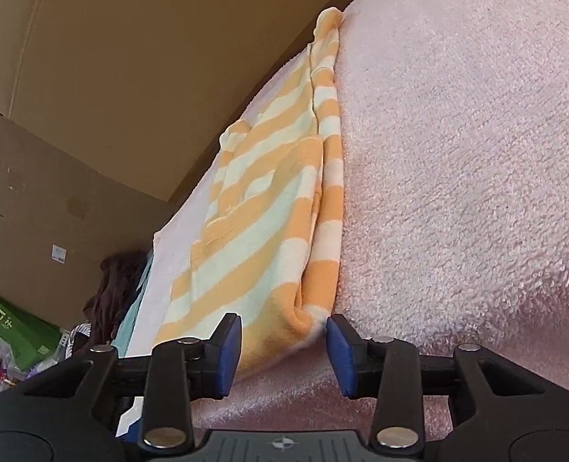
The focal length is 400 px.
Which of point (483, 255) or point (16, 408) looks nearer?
point (16, 408)

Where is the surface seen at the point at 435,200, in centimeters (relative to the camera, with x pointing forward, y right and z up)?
(14.7, 5.9, 1.2)

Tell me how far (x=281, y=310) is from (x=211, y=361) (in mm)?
52

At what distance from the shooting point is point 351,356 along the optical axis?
101 millimetres

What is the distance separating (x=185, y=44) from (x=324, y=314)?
1.531 feet

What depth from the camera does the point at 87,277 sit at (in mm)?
982

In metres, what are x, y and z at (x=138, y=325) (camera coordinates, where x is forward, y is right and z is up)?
(0.576, -0.227, -0.147)

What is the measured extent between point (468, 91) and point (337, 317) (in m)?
0.113

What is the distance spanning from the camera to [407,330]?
131 mm

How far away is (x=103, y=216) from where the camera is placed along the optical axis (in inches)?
30.45

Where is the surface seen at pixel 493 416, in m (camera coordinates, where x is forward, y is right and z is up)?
(0.058, 0.037, -0.033)

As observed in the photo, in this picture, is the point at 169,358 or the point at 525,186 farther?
the point at 525,186

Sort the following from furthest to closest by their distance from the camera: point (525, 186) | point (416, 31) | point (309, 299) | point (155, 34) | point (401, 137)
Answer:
point (155, 34)
point (416, 31)
point (401, 137)
point (309, 299)
point (525, 186)

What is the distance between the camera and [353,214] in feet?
0.642

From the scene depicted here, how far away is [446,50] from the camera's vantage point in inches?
7.27

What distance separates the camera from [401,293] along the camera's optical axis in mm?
141

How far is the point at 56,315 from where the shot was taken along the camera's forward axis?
1.215 m

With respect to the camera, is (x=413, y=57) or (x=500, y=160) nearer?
(x=500, y=160)

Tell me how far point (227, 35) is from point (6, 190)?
620 millimetres

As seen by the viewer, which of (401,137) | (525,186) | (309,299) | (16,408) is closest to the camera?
(16,408)

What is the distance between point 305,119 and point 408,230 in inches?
6.45

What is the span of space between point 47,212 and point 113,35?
0.477m

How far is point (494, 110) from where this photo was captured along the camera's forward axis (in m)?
0.137
